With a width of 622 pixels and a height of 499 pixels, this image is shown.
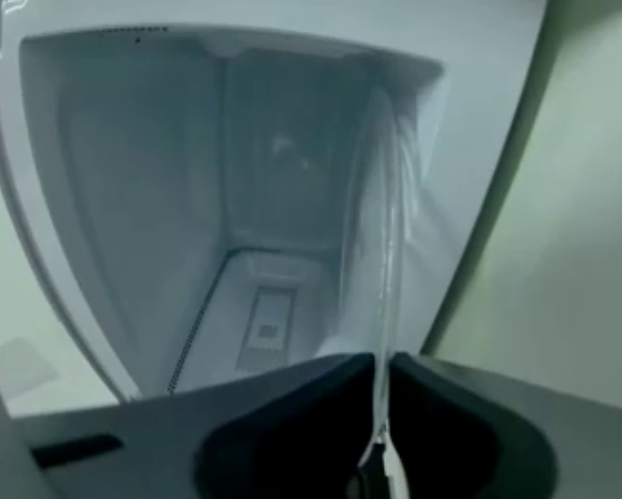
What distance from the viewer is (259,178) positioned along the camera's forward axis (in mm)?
371

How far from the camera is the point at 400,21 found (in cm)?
6.6

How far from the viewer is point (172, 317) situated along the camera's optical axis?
277mm

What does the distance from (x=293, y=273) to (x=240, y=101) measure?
243mm

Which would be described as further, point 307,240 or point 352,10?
point 307,240

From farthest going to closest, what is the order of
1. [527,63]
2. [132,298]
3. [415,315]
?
[132,298] → [415,315] → [527,63]

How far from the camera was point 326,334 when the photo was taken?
340mm

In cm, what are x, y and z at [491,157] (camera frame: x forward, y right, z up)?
(8.8, 6.6, 3.3)

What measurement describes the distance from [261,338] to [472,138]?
32.8 centimetres

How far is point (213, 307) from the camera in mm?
360

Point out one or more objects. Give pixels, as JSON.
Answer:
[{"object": "glass turntable plate", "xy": [388, 212]}]

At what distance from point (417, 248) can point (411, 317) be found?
0.166 feet

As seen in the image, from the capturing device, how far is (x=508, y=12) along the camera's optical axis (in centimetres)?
5.5

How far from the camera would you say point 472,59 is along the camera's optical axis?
0.068 metres

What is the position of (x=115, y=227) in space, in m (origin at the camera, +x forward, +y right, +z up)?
(0.190, -0.137, 0.012)

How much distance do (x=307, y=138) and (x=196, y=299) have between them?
0.741 feet

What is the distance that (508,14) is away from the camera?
0.056 m

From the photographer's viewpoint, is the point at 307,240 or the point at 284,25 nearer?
the point at 284,25
